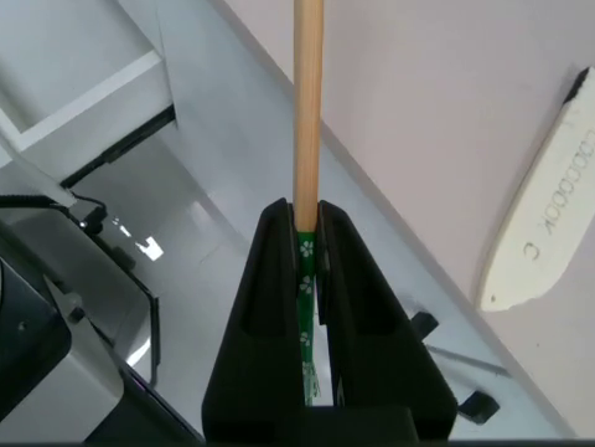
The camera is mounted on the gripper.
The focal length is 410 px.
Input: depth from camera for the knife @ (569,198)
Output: 21.5 centimetres
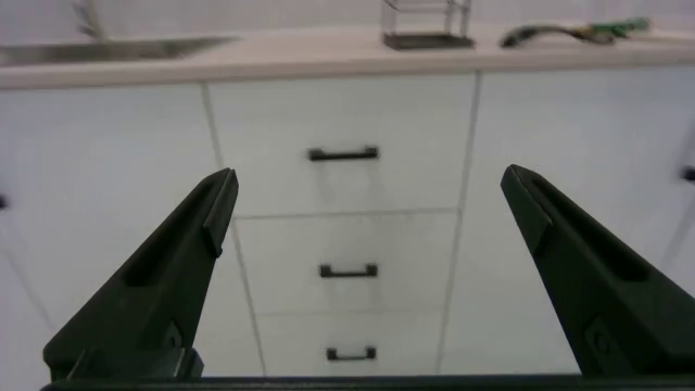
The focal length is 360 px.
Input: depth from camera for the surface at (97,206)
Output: 55.8 centimetres
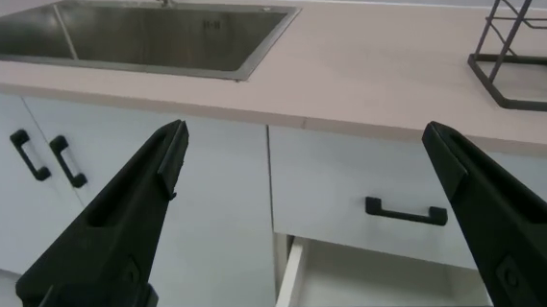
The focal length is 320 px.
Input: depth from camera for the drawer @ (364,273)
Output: 62.9 centimetres
